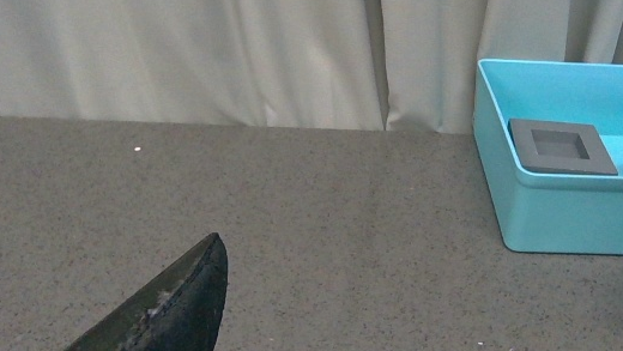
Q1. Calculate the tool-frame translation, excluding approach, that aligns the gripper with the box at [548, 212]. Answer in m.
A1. 0.147 m to the right and 0.193 m down

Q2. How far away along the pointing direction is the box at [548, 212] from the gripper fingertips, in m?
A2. 0.270 m

